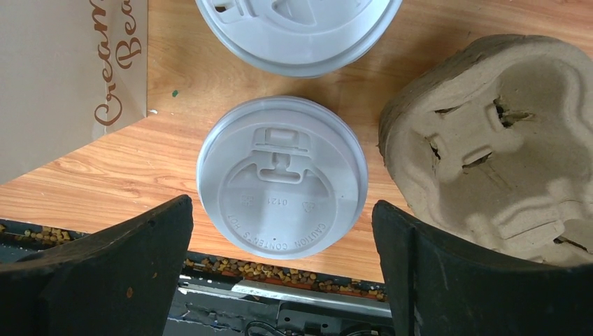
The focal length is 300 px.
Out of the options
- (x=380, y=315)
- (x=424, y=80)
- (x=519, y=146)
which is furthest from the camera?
(x=380, y=315)

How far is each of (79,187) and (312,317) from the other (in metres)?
0.263

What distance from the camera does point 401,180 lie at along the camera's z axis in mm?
171

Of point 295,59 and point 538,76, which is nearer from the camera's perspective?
point 295,59

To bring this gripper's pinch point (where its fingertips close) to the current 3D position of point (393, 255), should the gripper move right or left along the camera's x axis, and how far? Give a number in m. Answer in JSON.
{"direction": "right", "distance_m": 0.044}

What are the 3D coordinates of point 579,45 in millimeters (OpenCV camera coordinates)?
(193, -82, 202)

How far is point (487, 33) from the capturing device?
7.98 inches

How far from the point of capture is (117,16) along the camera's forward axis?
182 mm

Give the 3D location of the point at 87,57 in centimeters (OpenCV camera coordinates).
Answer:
(-11.3, -5.9, 16.2)

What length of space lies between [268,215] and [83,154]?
0.677 feet

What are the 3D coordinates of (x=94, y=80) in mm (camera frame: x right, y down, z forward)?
(-115, -50, 171)

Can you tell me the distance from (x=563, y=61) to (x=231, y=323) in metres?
0.355

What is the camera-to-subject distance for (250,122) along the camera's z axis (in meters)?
0.135

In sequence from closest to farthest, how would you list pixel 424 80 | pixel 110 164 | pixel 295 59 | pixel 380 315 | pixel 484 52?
pixel 295 59
pixel 484 52
pixel 424 80
pixel 110 164
pixel 380 315

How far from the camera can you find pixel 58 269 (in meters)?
0.065

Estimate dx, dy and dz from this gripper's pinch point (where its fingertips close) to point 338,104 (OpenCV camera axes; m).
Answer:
(0.041, -0.065, 0.081)

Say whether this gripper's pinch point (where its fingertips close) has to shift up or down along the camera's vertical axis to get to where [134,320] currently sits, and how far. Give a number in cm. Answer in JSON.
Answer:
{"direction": "down", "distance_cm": 3.2}

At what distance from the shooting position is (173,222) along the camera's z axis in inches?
4.91

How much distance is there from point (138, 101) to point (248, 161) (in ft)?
0.448

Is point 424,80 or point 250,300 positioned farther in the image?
point 250,300

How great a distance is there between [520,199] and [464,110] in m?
0.062

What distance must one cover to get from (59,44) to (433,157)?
0.217 meters

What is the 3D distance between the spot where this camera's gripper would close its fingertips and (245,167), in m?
0.026

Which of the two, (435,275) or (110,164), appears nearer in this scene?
(435,275)

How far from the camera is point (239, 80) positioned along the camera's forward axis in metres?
0.229

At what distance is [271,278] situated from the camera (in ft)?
1.067

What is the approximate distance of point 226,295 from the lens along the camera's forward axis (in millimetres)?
323
